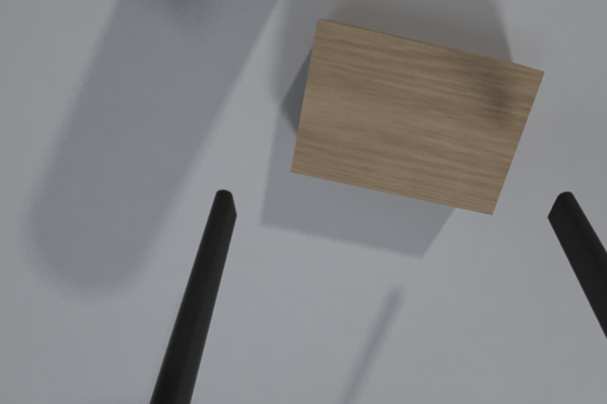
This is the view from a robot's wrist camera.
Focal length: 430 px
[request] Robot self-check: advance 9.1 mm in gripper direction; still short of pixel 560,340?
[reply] yes
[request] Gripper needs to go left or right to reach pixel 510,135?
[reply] Looks like right.
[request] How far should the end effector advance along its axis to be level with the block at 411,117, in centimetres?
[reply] The block at 411,117: 3.9 cm.
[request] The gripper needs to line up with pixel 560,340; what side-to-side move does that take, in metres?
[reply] It's 0.096 m right.
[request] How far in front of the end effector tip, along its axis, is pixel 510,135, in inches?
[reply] Around 1.4 in forward.
